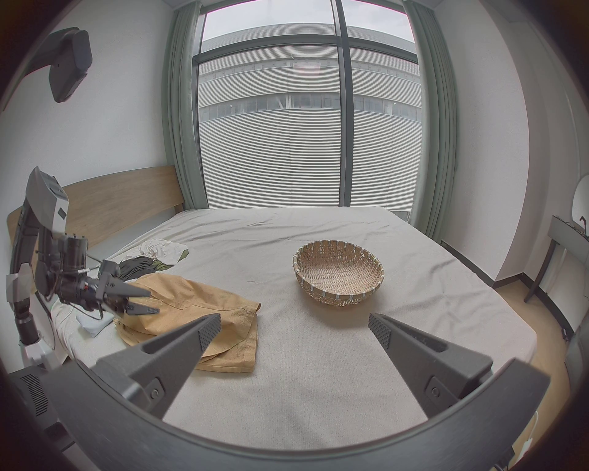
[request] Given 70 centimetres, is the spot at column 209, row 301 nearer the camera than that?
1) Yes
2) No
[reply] 1) Yes
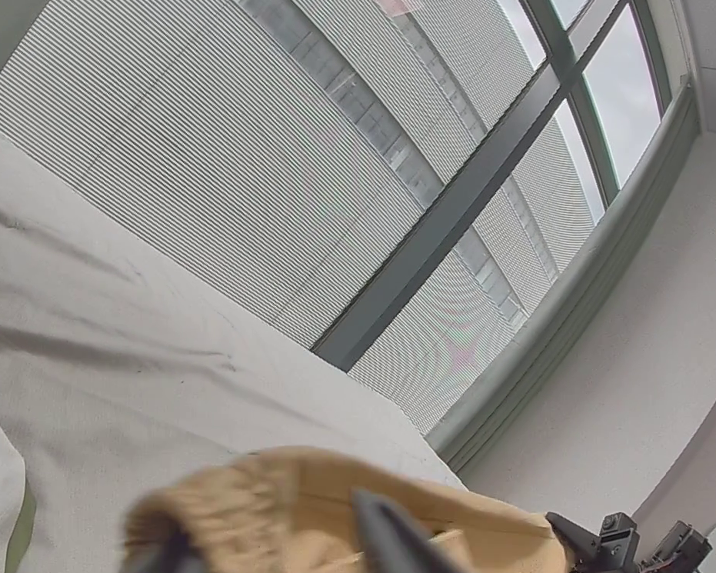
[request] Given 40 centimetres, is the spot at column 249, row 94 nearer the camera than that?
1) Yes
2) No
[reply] 2) No
